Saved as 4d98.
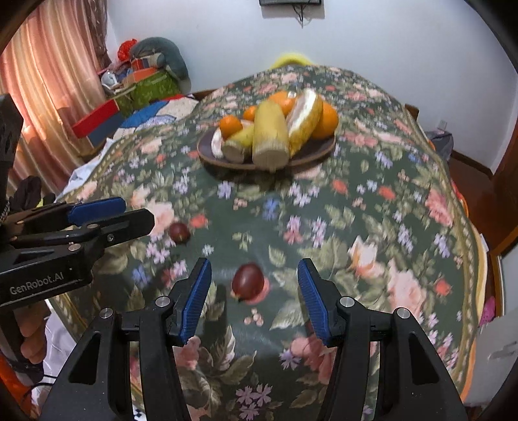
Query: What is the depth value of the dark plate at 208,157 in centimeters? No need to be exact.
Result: Roughly 24 cm
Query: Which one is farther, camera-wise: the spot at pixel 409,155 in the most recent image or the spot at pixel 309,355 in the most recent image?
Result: The spot at pixel 409,155 in the most recent image
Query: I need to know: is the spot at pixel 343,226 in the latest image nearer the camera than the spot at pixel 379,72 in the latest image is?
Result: Yes
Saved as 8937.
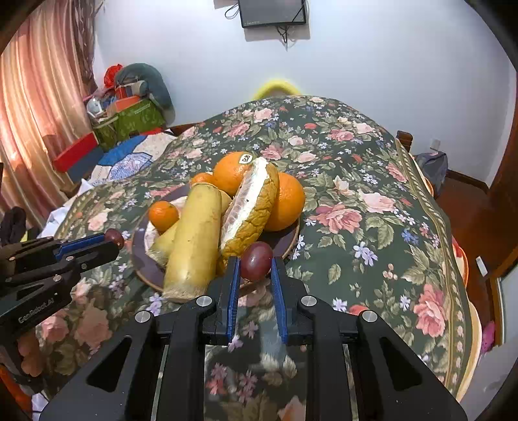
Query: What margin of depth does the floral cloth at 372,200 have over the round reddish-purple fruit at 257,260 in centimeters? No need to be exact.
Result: Roughly 12 cm
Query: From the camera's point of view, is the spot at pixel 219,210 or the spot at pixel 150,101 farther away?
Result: The spot at pixel 150,101
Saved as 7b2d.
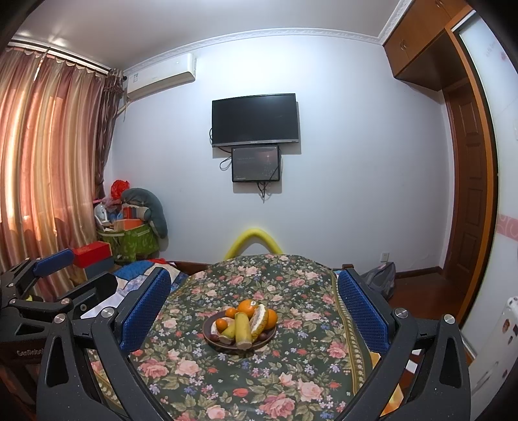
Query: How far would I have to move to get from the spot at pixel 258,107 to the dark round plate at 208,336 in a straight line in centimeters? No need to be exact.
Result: Roughly 162 cm
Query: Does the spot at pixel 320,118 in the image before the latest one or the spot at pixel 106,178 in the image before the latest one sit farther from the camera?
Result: The spot at pixel 106,178 in the image before the latest one
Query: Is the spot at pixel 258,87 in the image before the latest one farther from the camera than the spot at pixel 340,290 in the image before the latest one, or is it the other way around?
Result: The spot at pixel 258,87 in the image before the latest one
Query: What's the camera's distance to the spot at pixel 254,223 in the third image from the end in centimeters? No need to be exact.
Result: Roughly 18 cm
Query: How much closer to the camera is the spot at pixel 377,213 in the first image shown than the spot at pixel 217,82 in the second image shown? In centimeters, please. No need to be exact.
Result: 104 cm
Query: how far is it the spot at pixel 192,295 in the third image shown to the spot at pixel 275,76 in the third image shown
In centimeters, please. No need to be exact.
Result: Roughly 179 cm
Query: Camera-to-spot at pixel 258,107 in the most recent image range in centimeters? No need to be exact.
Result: Roughly 150 cm
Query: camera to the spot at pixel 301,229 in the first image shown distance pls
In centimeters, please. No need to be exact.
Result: Roughly 17 cm
